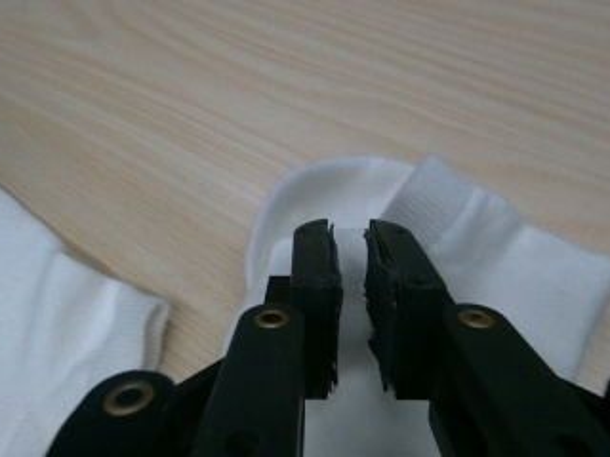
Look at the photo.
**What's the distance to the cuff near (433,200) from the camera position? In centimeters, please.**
10.7 cm

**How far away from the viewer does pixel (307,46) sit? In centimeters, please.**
18.4 cm

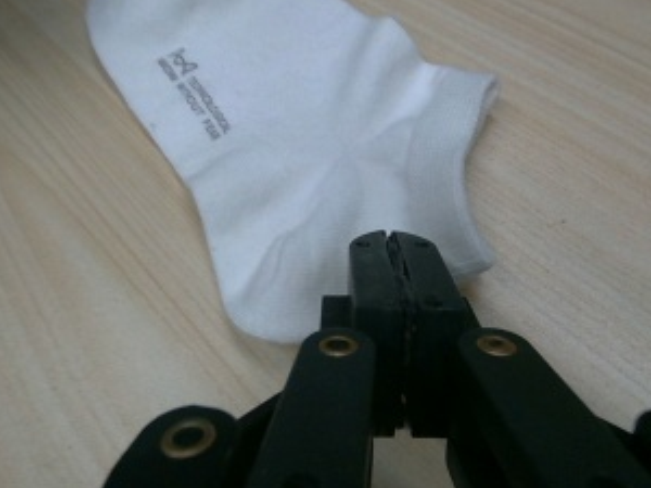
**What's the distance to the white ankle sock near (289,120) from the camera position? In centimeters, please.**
13.4 cm

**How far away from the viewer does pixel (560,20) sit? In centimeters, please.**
14.7 cm

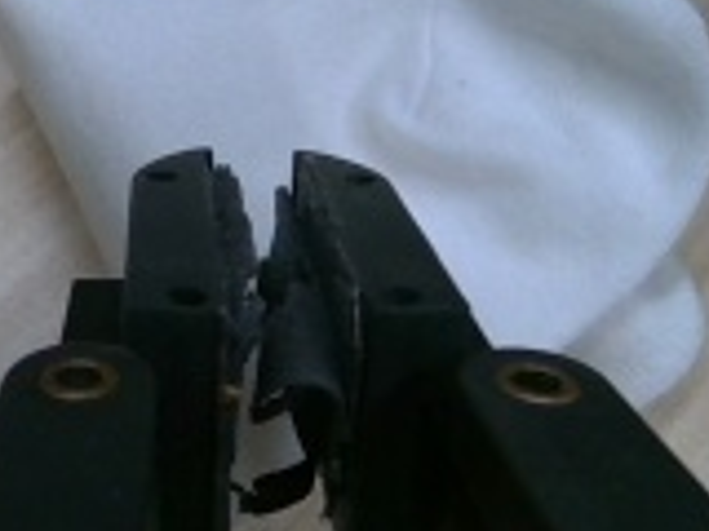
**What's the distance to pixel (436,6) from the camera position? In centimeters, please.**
14.9 cm

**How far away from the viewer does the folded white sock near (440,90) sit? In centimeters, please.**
14.5 cm

